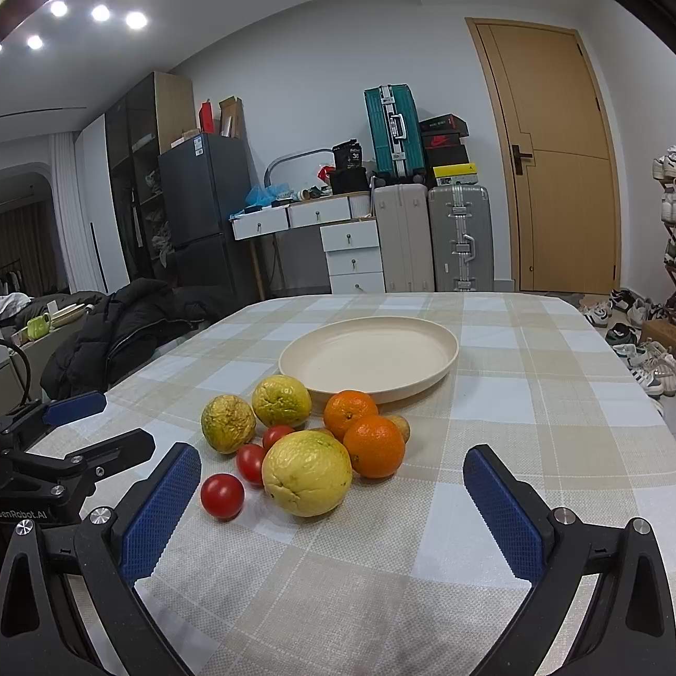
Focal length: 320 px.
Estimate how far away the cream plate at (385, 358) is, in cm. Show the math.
Physical size ≈ 20.5 cm
Edge pixels: (278, 359), (454, 359)
Size in the image = 454 − 278 = 176 px
Distance from the camera = focal length × physical size / size in the image = 320 × 20.5 / 176 = 37.3 cm
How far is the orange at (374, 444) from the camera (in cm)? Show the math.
Physical size ≈ 4.5 cm
Edge pixels: (363, 416), (387, 476)
Size in the image = √((387 − 363)² + (476 − 416)²) = 65 px
Distance from the camera = focal length × physical size / size in the image = 320 × 4.5 / 65 = 22.2 cm
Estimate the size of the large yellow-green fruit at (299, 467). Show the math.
Physical size ≈ 5.3 cm
Edge pixels: (271, 448), (343, 497)
Size in the image = √((343 − 271)² + (497 − 448)²) = 87 px
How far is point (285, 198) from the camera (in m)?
2.24
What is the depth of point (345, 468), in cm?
18.8
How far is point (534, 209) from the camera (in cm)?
220.5
